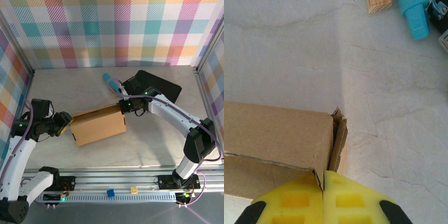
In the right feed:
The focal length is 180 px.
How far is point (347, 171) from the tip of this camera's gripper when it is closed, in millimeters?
165

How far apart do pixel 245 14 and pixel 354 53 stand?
7.42 inches

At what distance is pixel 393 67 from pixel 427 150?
115 mm

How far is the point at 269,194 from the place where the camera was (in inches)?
2.64

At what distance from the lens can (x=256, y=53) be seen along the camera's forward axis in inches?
10.78

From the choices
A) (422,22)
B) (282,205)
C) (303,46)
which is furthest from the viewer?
(303,46)

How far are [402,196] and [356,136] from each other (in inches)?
3.71

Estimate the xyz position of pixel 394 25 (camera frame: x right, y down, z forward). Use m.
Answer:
(0.079, -0.116, 0.252)

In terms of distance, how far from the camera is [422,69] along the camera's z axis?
24.5 cm

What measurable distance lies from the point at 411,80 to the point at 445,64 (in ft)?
0.145

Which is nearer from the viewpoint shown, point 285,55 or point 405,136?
point 405,136

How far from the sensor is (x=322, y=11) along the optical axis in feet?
0.869

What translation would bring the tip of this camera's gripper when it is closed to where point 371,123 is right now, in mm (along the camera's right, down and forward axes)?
(54, -20, 157)

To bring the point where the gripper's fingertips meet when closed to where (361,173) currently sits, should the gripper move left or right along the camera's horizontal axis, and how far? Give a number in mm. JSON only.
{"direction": "right", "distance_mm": 41}

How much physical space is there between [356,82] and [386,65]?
4.4 cm

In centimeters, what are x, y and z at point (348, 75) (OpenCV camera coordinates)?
(1.7, -5.1, 25.6)

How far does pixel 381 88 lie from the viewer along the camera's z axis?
250mm

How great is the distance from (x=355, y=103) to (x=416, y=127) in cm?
8.3

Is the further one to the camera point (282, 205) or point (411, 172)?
point (411, 172)

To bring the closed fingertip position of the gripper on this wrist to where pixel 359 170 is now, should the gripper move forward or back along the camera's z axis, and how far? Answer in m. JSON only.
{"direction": "forward", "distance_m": 0.156}

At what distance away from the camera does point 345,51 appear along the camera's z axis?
25.8 centimetres

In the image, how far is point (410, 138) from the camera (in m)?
0.243

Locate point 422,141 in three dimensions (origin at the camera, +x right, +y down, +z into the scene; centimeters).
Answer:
(10.9, 3.7, 24.1)

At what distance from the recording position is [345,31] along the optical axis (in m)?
0.260

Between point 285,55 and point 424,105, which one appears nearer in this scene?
point 424,105

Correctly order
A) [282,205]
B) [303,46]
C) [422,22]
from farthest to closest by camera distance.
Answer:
[303,46], [422,22], [282,205]

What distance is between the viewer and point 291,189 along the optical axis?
72 millimetres
